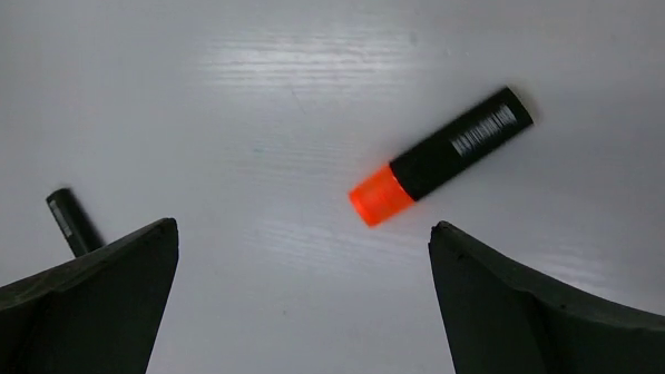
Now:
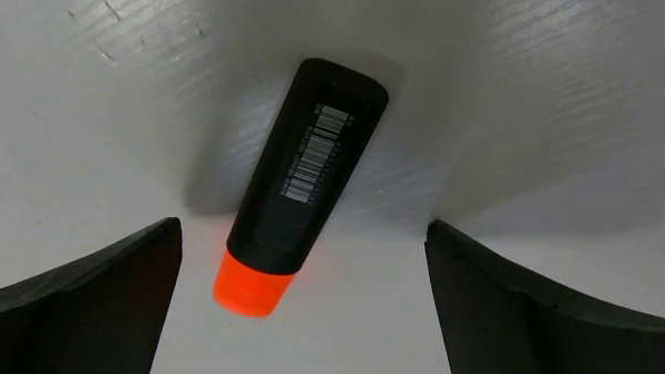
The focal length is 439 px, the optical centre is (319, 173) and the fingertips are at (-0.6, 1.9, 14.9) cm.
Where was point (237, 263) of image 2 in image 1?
[389, 170]
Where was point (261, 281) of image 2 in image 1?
[392, 191]
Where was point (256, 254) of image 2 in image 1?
[403, 171]
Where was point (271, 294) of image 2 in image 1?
[388, 208]
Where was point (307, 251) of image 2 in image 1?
[431, 189]
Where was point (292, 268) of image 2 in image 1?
[418, 194]
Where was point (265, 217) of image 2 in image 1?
[431, 150]
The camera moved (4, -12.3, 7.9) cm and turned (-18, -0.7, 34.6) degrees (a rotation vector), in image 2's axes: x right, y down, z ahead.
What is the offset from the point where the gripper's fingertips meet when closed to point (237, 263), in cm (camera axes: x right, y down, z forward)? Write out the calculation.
In image 1: (389, 170)
Lens distortion: small
Corrected for the turn = (389, 170) rotated by (18, 0.7, -34.6) degrees = (341, -9)
Disparity in y = -9 - 263 = -272 px
Pixels from centre = -9 - 173 = -182 px
Depth = (focal length * move down - pixels from centre * move ahead) / disparity = (439 * (-12.3) - (-182) * 7.9) / (-272) = (-5399.7 - (-1437.8)) / (-272) = -3961.9 / (-272) = 14.6 cm
Right of the camera = (x - centre x) * depth / focal length = (237 - 319) * 14.6 / 439 = -2.7 cm
Down from the camera = (y - centre y) * depth / focal length = (263 - 173) * 14.6 / 439 = 3.0 cm
Offset = (right, down, depth) - fingertips = (-2.7, 3.0, 14.6) - (-0.6, 1.9, 14.9) = (-2.1, 1.1, -0.3) cm
Would closing now pinch that exact spot? maybe
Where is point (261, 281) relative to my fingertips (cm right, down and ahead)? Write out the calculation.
In image 1: (392, 191)
Lens distortion: small
Corrected for the turn = (392, 191) rotated by (18, 0.7, -34.6) degrees = (356, 9)
Disparity in y = 9 - 281 = -272 px
Pixels from centre = 9 - 173 = -164 px
Depth = (focal length * move down - pixels from centre * move ahead) / disparity = (439 * (-12.3) - (-164) * 7.9) / (-272) = (-5399.7 - (-1295.6)) / (-272) = -4104.1 / (-272) = 15.1 cm
Right of the camera = (x - centre x) * depth / focal length = (261 - 319) * 15.1 / 439 = -2.0 cm
Down from the camera = (y - centre y) * depth / focal length = (281 - 173) * 15.1 / 439 = 3.7 cm
Offset = (right, down, depth) - fingertips = (-2.0, 3.7, 15.1) - (-0.6, 1.9, 14.9) = (-1.4, 1.8, 0.2) cm
Would closing now pinch that exact spot? maybe
